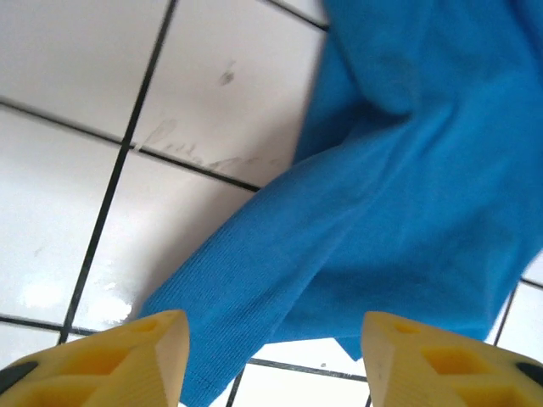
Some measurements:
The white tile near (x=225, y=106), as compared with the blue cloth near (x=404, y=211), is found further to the left in the image.
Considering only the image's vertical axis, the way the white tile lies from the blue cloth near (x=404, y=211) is up.
